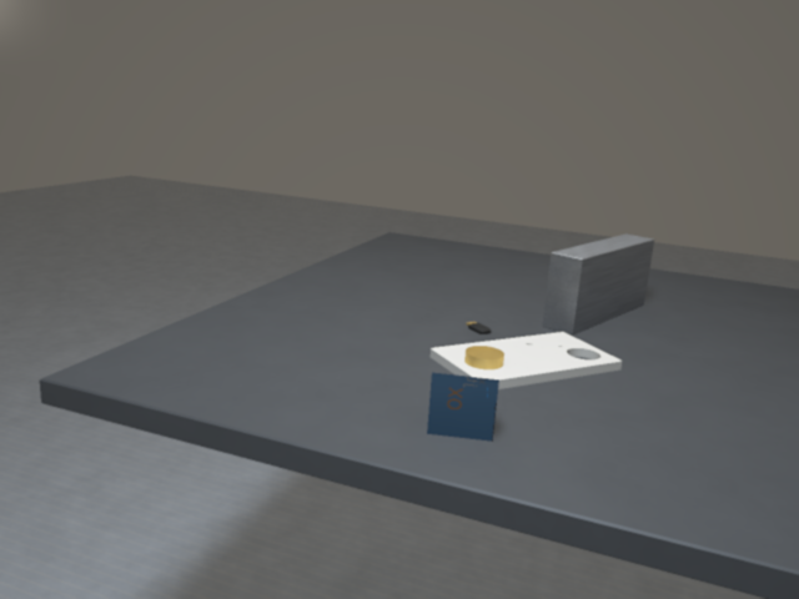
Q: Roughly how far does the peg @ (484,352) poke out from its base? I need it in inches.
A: 0.5
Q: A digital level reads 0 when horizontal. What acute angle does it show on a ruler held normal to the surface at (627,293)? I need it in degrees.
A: 0
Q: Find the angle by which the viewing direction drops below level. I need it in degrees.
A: 16
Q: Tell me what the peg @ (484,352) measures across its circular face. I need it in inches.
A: 1.8
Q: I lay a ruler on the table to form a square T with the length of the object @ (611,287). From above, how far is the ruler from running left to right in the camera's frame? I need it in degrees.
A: 40
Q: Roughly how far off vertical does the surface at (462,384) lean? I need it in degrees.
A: 0
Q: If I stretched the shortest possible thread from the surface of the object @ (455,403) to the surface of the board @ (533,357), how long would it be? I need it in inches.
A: 1.6
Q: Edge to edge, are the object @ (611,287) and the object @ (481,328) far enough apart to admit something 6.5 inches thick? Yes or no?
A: no
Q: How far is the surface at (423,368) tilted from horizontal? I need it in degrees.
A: 0
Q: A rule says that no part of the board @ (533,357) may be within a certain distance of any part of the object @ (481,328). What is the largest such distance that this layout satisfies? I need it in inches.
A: 1.9
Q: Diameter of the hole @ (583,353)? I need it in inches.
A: 1.7
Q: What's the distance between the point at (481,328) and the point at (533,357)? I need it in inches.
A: 4.9
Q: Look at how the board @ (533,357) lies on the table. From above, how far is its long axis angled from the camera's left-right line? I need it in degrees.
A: 27
